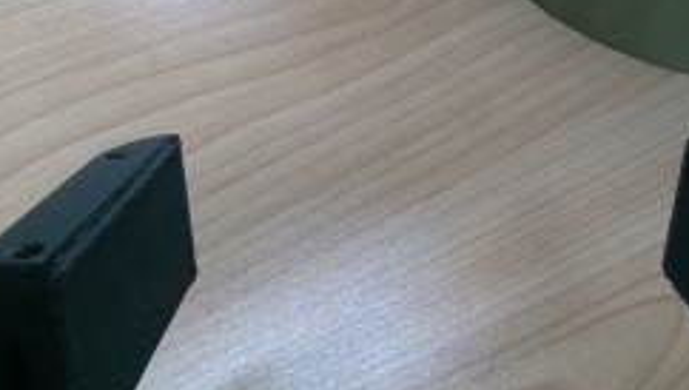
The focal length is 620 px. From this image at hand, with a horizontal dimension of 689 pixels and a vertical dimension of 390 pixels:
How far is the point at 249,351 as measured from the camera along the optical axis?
13.5 centimetres

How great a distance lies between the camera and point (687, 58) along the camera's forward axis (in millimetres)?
180

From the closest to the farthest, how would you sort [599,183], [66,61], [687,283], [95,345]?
[95,345], [687,283], [599,183], [66,61]

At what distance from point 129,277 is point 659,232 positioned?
0.128 meters

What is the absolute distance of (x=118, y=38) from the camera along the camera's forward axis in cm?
19.0

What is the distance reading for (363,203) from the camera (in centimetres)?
15.7

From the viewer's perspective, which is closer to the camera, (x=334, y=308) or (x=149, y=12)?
(x=334, y=308)

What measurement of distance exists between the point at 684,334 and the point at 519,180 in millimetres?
54

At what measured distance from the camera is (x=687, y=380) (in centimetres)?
13.0

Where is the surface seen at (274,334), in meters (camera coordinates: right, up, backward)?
(-0.015, -0.030, -0.137)

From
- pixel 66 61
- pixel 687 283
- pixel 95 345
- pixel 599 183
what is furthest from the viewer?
pixel 66 61

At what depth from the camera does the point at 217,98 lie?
17.6 cm

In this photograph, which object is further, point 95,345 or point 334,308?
point 334,308

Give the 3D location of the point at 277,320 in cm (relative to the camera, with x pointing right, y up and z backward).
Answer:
(-1.4, -2.8, -13.9)

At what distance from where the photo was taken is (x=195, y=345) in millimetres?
135

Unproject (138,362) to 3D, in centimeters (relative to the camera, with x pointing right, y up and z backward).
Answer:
(-2.8, -2.3, -8.7)

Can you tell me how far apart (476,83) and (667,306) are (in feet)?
0.266

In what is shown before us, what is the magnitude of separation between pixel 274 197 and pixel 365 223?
24 millimetres

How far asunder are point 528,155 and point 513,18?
0.189 feet

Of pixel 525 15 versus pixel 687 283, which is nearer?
pixel 687 283

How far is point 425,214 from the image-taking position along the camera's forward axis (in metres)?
0.155

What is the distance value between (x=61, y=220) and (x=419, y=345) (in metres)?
0.082

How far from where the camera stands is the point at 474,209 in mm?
156
